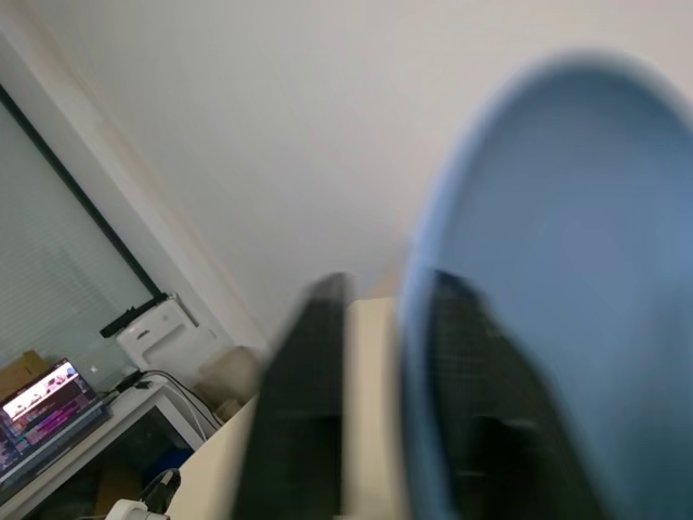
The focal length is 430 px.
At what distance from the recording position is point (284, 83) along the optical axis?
2.711 ft

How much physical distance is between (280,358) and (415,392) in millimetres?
24

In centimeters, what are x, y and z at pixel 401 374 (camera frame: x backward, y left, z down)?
(-7.7, -1.1, 2.1)

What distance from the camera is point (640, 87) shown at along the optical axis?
0.463 feet

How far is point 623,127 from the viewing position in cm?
14.5

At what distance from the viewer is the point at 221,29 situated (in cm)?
83.5

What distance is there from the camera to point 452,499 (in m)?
0.066

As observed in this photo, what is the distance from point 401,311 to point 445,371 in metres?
0.016

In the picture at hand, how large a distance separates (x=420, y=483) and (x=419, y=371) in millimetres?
18

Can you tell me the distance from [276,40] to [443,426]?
2.802 ft

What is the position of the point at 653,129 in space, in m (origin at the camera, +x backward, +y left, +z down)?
(-0.148, -0.110, -0.046)

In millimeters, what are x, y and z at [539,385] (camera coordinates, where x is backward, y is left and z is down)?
(-68, -32, 20)

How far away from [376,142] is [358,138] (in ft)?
0.121

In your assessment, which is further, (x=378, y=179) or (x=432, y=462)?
(x=378, y=179)

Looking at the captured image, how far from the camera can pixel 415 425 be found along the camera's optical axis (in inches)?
2.83

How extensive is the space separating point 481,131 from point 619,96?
6.8 cm

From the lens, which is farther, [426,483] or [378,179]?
[378,179]

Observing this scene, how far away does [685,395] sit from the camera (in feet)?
0.470

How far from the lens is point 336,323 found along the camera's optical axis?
7.4cm

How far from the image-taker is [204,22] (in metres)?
0.844

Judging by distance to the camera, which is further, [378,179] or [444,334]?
[378,179]
